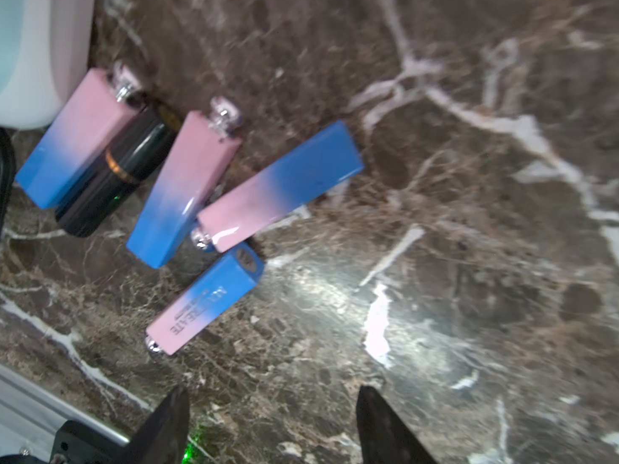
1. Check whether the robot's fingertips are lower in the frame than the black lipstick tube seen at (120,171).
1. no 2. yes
2.
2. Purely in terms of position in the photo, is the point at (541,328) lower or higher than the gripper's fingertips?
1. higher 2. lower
1.
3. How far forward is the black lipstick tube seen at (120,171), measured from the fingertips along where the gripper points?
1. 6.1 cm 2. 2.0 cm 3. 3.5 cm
1.
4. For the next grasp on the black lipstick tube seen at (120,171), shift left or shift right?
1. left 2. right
1.
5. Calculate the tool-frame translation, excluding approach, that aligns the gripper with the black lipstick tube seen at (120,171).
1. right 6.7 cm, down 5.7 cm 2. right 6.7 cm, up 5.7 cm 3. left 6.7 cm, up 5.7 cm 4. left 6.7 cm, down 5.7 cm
3.
